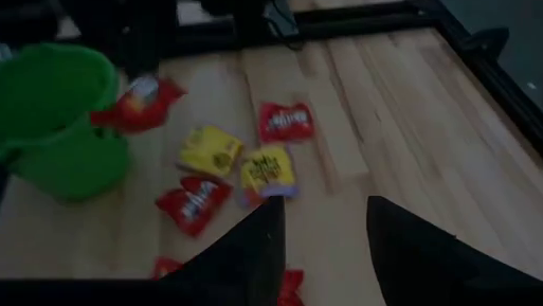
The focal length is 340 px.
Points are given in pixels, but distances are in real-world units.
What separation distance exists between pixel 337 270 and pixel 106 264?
0.258 m

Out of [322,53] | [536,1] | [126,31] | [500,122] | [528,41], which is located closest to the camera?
[126,31]

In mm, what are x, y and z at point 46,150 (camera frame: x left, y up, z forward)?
(213, 2, 341)

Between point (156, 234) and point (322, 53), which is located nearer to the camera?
point (156, 234)

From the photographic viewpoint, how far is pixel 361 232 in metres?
0.405

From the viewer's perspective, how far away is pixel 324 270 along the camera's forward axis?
380 millimetres

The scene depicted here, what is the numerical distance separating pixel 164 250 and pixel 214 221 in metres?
0.063

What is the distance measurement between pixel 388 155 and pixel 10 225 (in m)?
0.487

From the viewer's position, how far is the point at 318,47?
630 millimetres

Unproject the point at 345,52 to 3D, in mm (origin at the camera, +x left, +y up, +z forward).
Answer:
(-136, 184, 619)

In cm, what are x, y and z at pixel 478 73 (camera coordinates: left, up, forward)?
(-35.8, 13.7, 56.4)

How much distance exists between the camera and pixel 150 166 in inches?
18.85

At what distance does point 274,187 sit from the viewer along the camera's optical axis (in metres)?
0.430

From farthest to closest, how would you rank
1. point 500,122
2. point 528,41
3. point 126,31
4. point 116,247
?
point 528,41 > point 500,122 > point 116,247 > point 126,31

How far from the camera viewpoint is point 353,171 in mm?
459

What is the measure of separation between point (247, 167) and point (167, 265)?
14.7 centimetres

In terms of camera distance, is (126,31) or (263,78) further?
(263,78)

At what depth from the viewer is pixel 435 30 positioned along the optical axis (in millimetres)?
654

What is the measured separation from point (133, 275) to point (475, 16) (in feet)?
8.630

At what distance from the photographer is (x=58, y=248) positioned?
412 millimetres

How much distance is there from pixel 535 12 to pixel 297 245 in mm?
2795

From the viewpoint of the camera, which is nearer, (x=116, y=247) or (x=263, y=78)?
(x=116, y=247)

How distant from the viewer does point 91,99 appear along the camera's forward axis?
1.498 ft
